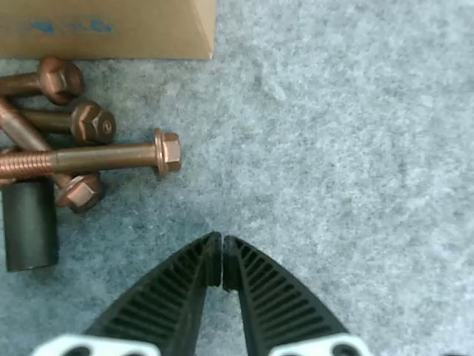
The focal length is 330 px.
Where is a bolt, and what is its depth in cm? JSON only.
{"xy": [58, 79], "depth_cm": 13.7}
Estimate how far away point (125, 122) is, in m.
0.147
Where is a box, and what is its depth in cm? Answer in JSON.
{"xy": [67, 29], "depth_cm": 12.7}
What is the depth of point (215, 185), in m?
0.140
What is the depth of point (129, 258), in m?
0.138
